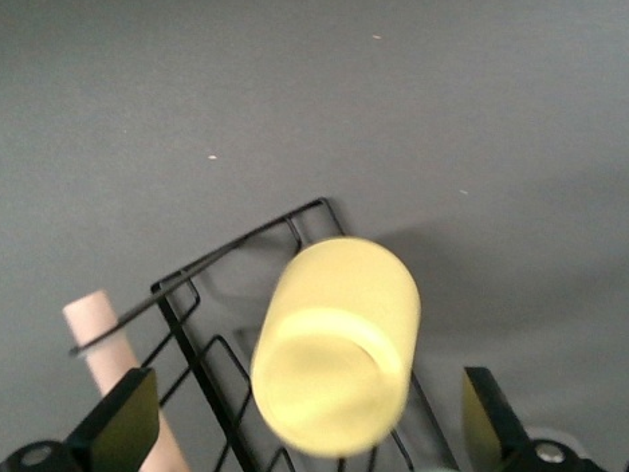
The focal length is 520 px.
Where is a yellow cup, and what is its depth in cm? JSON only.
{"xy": [337, 342], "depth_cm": 18.4}
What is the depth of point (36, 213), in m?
0.351
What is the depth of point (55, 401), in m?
0.362
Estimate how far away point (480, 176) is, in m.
0.325
